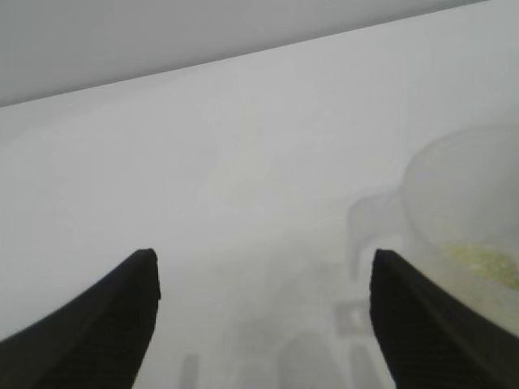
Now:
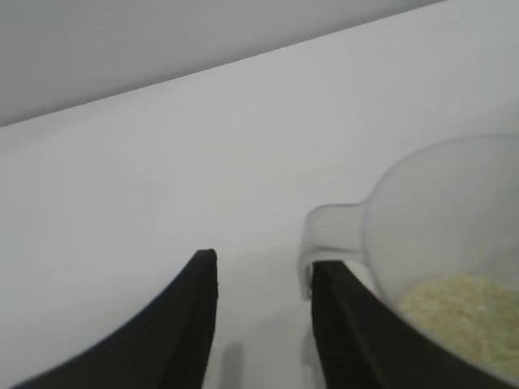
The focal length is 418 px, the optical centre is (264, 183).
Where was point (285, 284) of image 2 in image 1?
[317, 245]
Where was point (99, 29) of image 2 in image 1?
[150, 15]
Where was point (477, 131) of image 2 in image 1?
[490, 127]
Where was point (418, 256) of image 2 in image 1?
[432, 229]
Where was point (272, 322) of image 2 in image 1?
[305, 274]
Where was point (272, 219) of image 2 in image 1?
[305, 192]
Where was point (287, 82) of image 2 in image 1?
[319, 73]
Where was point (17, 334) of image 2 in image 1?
[87, 272]
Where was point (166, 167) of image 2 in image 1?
[210, 143]
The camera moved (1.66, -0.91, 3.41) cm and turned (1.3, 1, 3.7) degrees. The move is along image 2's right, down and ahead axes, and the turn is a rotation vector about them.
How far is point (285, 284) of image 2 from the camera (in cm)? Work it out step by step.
In image 1: (317, 245)
Lens distortion: small
With the camera's turn undone = (317, 245) rotated by (-1.3, -1, -3.7) degrees = (314, 251)
Disparity in y = 251 − 284 = -33 px
Pixels from centre = 251 − 183 = 68 px
Depth = (focal length × move down − pixels from centre × move ahead) ÷ disparity = (418 × (-0.91) − 68 × 3.41) ÷ (-33) = (-380.38 − 231.88) ÷ (-33) = -612.26 ÷ (-33) = 18.6 cm
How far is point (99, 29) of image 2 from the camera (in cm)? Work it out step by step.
In image 1: (150, 15)
Lens distortion: small
With the camera's turn undone = (150, 15) rotated by (-1.3, -1, -3.7) degrees = (133, 33)
Disparity in x = 133 − 99 = 34 px
Pixels from centre = 133 − 264 = -131 px
Depth = (focal length × move right − pixels from centre × move ahead) ÷ disparity = (418 × 1.66 − (-131) × 3.41) ÷ 34 = (693.88 − (-446.71)) ÷ 34 = 1140.59 ÷ 34 = 33.5 cm
